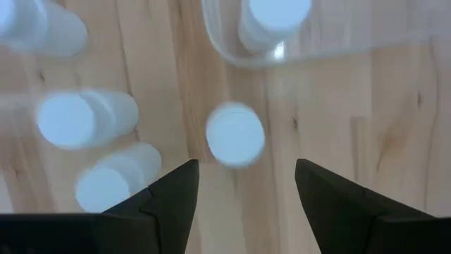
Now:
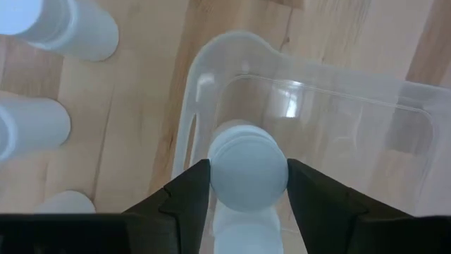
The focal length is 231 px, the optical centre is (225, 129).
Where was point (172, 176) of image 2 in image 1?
[192, 42]
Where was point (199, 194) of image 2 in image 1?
on the gripper
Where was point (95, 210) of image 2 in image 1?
[136, 103]
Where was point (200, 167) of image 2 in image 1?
on the gripper
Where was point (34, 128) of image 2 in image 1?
[57, 13]
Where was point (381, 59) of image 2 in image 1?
out of view
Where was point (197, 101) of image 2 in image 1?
out of view
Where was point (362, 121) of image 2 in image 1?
out of view
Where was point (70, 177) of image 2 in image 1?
[103, 80]
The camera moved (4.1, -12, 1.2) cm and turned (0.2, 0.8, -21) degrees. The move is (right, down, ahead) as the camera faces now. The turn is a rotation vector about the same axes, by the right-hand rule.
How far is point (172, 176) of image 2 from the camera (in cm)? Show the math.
In image 1: (192, 42)
Lens distortion: small
Corrected for the turn = (192, 42) rotated by (-0.2, -0.8, 21) degrees = (222, 36)
Shift in y = 36 - 176 = -140 px
Pixels from centre = 36 - 129 = -93 px
Depth = (focal length * move down - pixels from centre * move ahead) / shift = (231 * (-12) - (-93) * 1.2) / (-140) = (-2772 - (-111.6)) / (-140) = -2660.4 / (-140) = 19.0 cm
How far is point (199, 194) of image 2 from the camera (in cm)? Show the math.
In image 1: it moves with the camera, so can't triangulate
Estimated depth ~ 8.1 cm
